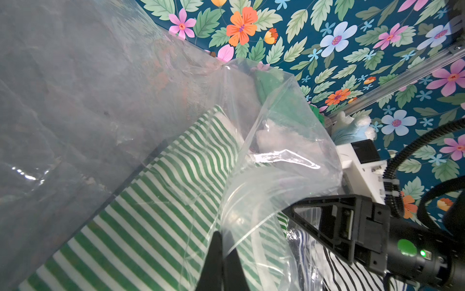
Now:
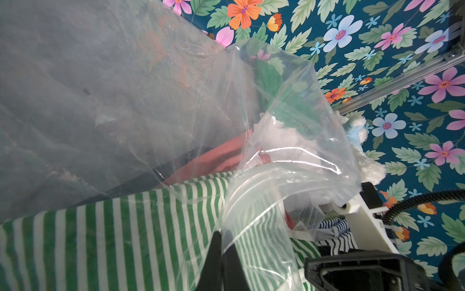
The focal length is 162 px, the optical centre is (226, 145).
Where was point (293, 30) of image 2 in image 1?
[289, 41]
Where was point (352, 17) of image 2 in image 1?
[345, 23]
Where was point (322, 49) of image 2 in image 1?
[320, 54]
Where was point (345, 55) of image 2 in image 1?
[344, 58]
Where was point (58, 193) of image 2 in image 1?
[90, 198]
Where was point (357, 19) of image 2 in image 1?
[351, 24]
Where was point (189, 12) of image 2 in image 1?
[193, 35]
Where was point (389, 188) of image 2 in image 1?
[405, 187]
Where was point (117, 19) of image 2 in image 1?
[131, 51]
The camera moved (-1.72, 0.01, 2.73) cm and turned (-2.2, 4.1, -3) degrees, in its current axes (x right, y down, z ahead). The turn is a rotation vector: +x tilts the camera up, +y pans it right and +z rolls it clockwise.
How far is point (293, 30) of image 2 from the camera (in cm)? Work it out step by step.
In image 1: (289, 41)
Lens distortion: small, but non-square pixels can throw off triangulation
Depth ≈ 39.2 cm
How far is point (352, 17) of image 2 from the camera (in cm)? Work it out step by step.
In image 1: (345, 23)
Lens distortion: small, but non-square pixels can throw off triangulation
Depth ≈ 37.8 cm
